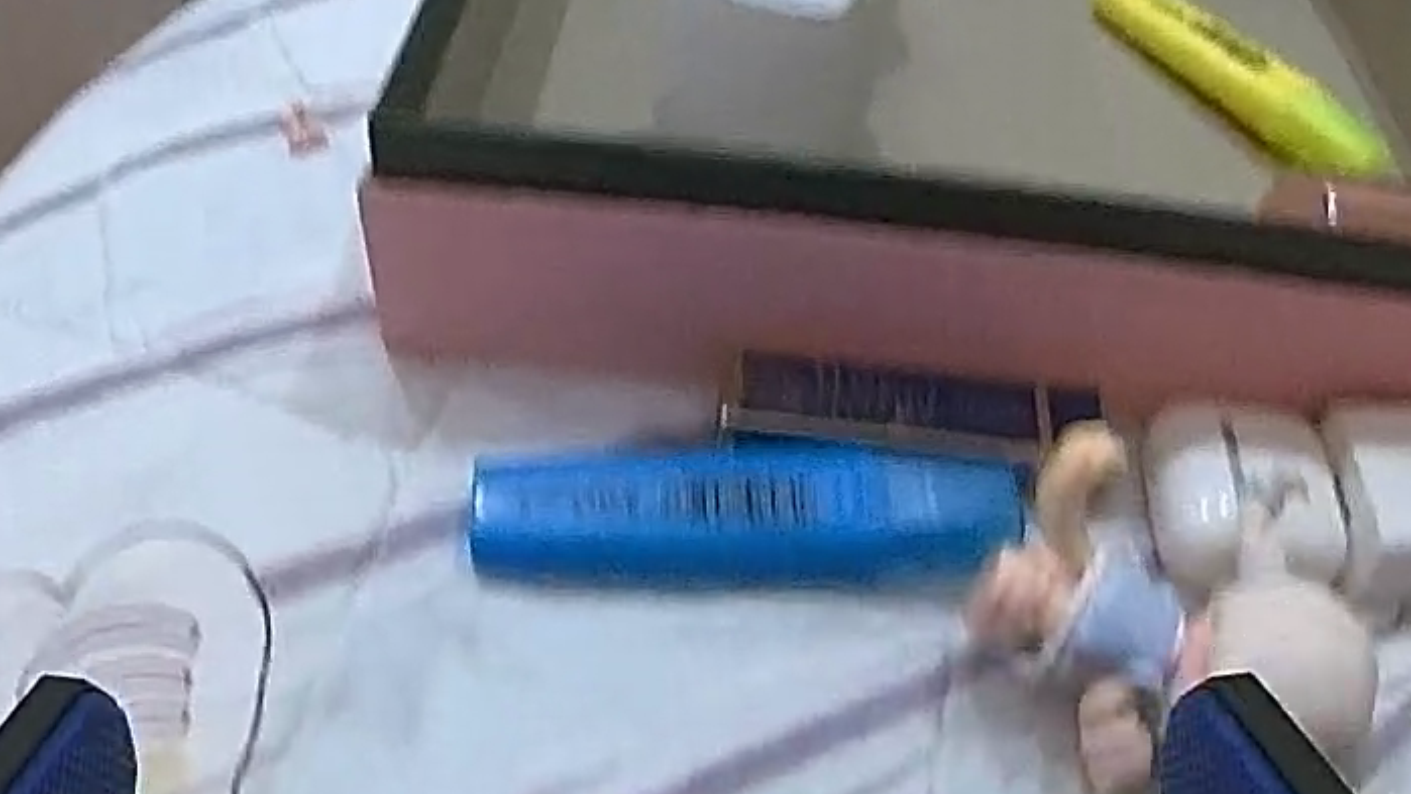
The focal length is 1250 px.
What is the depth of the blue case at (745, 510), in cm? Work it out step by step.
Real span ≈ 2.6 cm
Opposite edges: (745, 448), (747, 585)
Span in pixels = √((747 − 745)² + (585 − 448)²) = 137 px
Distance from the camera = focal length × real span / span in pixels = 1250 × 2.6 / 137 = 23.7 cm
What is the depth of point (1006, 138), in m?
0.316
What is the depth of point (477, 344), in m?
0.257
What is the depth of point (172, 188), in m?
0.291
